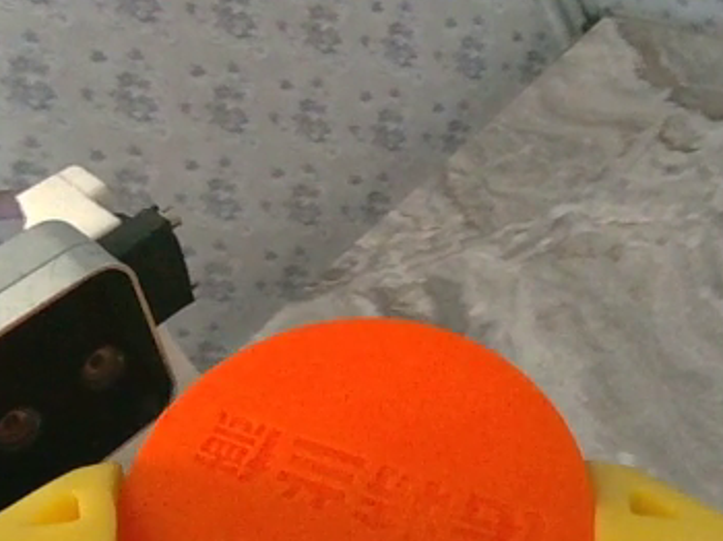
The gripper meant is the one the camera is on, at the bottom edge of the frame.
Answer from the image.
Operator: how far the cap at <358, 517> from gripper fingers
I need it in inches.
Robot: Approximately 0.6 in.
